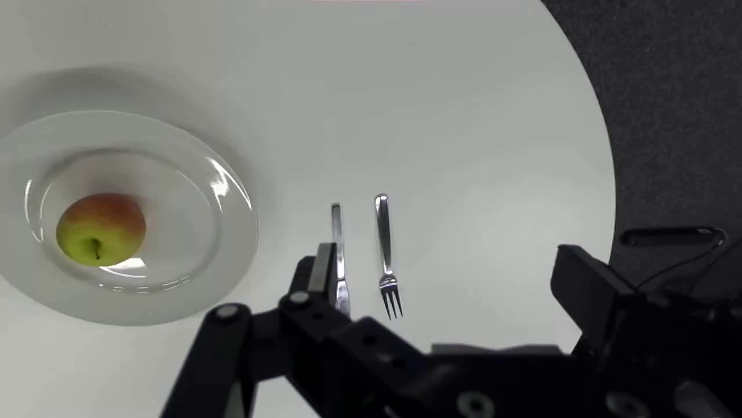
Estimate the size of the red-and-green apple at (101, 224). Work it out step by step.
Actual size ≈ 6.6 cm
Endpoints: (101, 193), (101, 265)
Size in the image = 265 - 193 = 72 px
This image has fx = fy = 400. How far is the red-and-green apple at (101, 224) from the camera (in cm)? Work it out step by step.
Depth = focal length * actual size / size in the image = 400 * 6.6 / 72 = 36.7 cm
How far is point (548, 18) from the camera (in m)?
0.420
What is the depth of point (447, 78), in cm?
42.7
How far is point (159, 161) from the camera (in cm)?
39.3
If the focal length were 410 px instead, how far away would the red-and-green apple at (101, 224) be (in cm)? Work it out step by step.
Depth = focal length * actual size / size in the image = 410 * 6.6 / 72 = 37.6 cm
